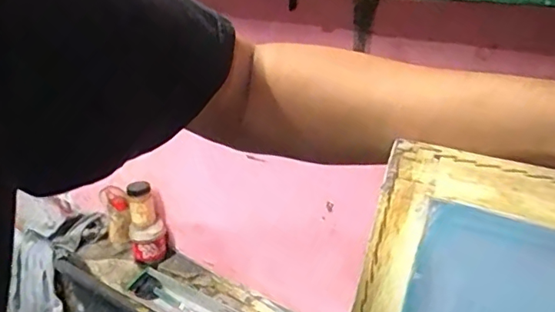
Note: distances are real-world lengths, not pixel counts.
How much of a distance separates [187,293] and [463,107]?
0.873 metres

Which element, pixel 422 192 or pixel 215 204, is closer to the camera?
pixel 422 192

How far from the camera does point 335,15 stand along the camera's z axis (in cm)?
76.6

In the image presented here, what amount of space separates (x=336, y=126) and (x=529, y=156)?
0.116 meters

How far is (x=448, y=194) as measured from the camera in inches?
11.41

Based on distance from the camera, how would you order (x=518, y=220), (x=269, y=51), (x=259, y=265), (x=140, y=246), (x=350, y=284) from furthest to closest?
(x=140, y=246) → (x=259, y=265) → (x=350, y=284) → (x=269, y=51) → (x=518, y=220)

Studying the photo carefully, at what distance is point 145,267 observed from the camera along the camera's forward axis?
44.52 inches

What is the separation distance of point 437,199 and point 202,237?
2.850 feet

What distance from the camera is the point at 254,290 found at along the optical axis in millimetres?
1024

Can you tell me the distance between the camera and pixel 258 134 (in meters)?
0.383

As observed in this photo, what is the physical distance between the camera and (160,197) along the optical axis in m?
1.152

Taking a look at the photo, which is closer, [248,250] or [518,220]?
[518,220]

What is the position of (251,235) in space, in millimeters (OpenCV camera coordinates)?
(-50, 155, 1020)

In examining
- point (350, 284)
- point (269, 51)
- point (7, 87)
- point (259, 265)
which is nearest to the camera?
point (7, 87)

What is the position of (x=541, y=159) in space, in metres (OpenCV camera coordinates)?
(0.138, 0.002, 0.274)

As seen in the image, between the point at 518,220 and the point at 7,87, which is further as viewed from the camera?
the point at 518,220

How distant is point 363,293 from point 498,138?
11.5 cm

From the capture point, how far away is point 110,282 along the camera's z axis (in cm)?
112.4

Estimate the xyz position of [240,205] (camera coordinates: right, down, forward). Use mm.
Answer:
(-71, 97, 1023)

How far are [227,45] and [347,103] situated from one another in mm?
88

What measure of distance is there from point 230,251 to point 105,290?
28.7cm

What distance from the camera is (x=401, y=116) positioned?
1.031ft

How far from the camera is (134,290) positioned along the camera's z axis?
108.9cm
